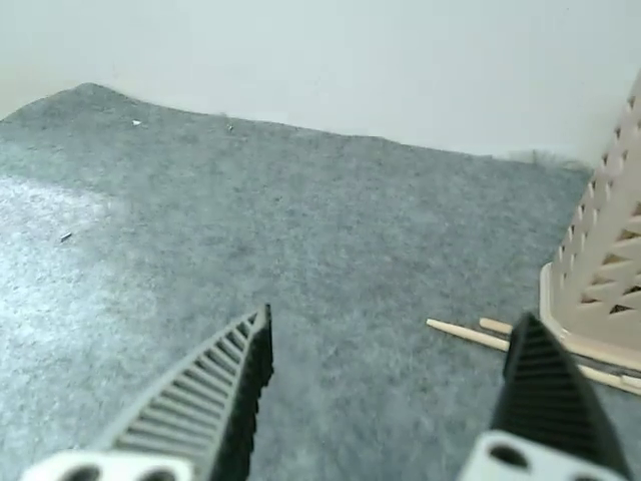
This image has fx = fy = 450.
[request] Between point x=117, y=387 and the grey tabletop at x=301, y=221, which is further from where the shot was taken?
[reply] grey tabletop at x=301, y=221
[request] Between point x=342, y=462 and point x=304, y=343, which is further from where the shot was taken?
[reply] point x=304, y=343
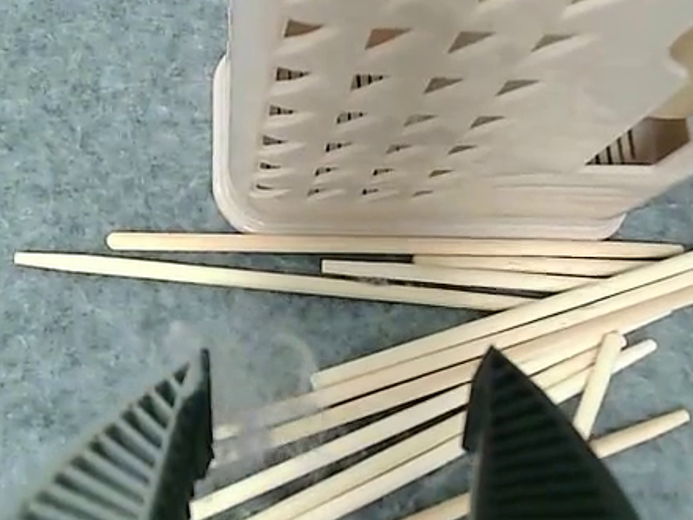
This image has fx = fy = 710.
[request] Between the chopsticks at x=389, y=243 and point x=134, y=468, which is further from where the shot was taken?
[reply] chopsticks at x=389, y=243
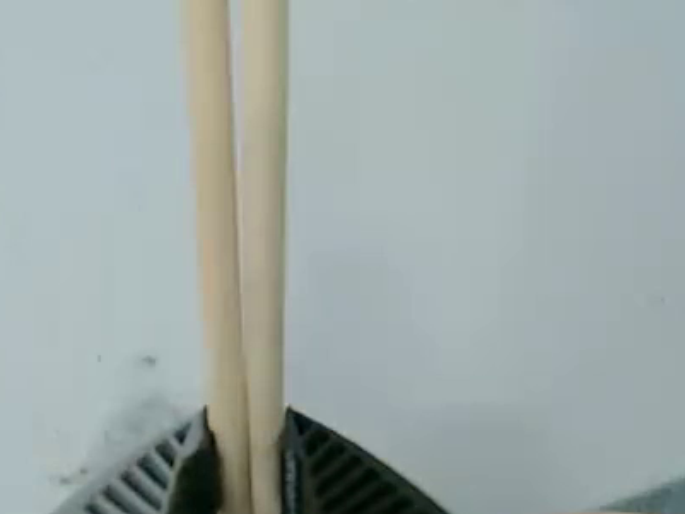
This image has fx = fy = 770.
[request] Between point x=499, y=444 and the plain white wall at x=579, y=139, which is further from where the shot was taken?
[reply] point x=499, y=444
